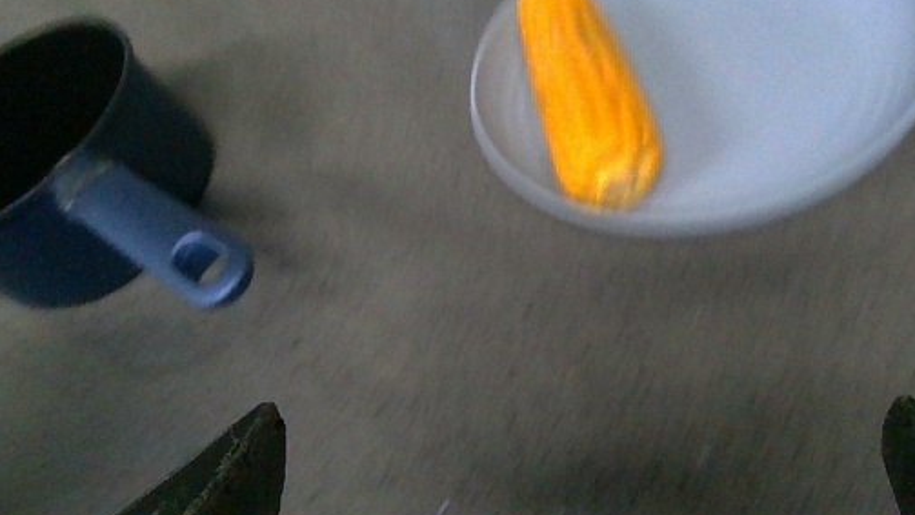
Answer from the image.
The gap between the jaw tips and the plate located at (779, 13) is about 0.324 m.
